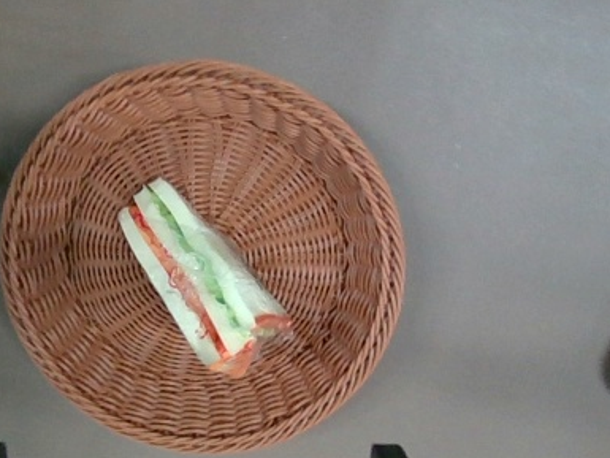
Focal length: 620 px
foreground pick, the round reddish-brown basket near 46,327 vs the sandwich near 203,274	sandwich
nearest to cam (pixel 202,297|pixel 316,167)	pixel 202,297
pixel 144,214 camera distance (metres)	0.433
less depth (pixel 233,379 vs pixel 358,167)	pixel 358,167
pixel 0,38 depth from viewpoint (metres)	0.445
